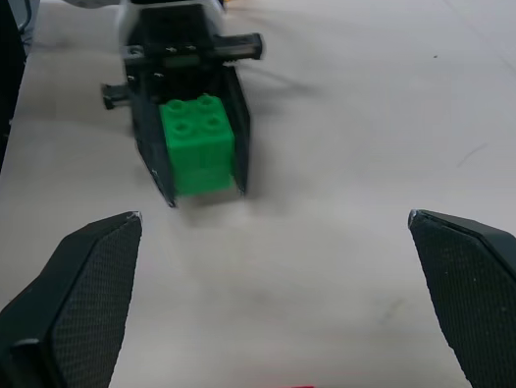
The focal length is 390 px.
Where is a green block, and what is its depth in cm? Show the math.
Position in the image: (197, 129)
Edge pixels: (192, 100), (210, 191)
Apparent size = √((210 − 192)² + (191 − 100)²) = 93 px
True size ≈ 4.8 cm
Distance = focal length × true size / apparent size = 390 × 4.8 / 93 = 20.1 cm
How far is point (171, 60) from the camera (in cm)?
20.4
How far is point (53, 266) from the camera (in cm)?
6.9
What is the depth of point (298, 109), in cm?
26.6
